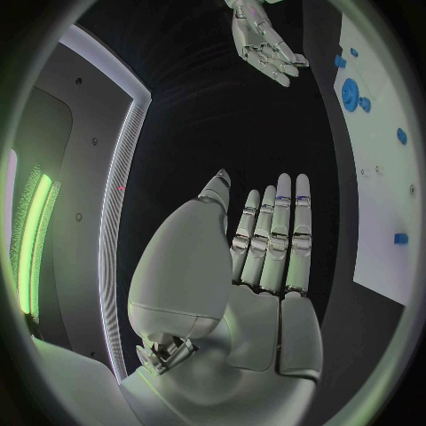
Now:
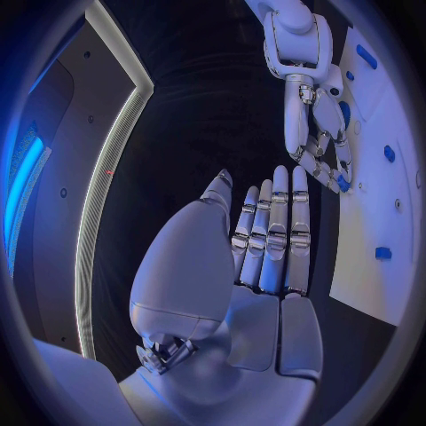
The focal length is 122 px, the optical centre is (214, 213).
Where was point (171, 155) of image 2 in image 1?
[180, 159]
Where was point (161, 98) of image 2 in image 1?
[160, 105]
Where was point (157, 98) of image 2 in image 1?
[156, 106]
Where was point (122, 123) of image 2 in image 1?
[125, 138]
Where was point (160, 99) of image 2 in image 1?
[159, 106]
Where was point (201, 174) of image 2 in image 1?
[213, 172]
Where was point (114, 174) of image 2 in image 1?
[125, 188]
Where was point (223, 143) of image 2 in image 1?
[230, 137]
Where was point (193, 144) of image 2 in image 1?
[200, 143]
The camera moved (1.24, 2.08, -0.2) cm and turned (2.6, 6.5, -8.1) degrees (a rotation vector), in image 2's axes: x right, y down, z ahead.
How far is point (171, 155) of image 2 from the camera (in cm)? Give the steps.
Match in image 1: (180, 159)
Lens distortion: too large to triangulate
Estimated depth ≈ 79.3 cm
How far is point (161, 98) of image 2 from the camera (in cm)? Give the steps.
Match in image 1: (160, 105)
Lens distortion: too large to triangulate
Estimated depth ≈ 100.8 cm
